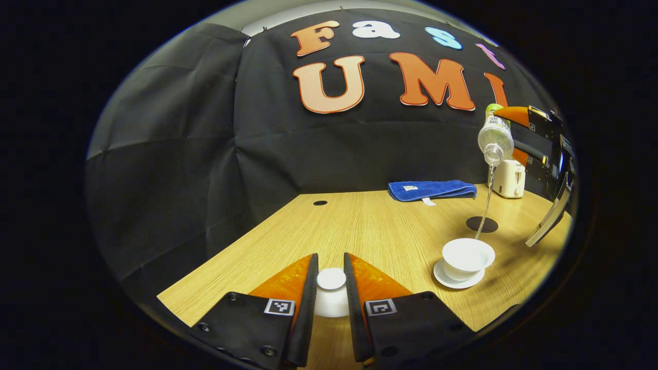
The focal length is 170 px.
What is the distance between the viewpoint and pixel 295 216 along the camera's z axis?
1.748 feet

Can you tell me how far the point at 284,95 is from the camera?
1.962ft

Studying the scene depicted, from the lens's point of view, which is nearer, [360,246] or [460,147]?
[360,246]

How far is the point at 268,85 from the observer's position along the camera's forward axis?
574mm

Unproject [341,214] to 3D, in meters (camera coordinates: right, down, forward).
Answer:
(0.038, 0.096, 0.519)

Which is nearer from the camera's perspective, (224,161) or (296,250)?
(296,250)

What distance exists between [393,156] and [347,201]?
282 millimetres

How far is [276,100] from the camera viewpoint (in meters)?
0.605

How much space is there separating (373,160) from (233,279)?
25.52 inches

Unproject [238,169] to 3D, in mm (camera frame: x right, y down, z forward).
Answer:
(-416, -93, 667)

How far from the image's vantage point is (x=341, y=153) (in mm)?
673

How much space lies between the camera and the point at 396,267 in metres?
0.236

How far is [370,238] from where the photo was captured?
1.150ft

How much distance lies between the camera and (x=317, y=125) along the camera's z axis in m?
0.639

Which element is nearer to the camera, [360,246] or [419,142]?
[360,246]

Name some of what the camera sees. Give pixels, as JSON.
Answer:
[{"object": "coaster", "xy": [482, 224]}]

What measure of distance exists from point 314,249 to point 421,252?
0.721 feet

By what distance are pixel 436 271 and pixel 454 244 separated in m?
0.054
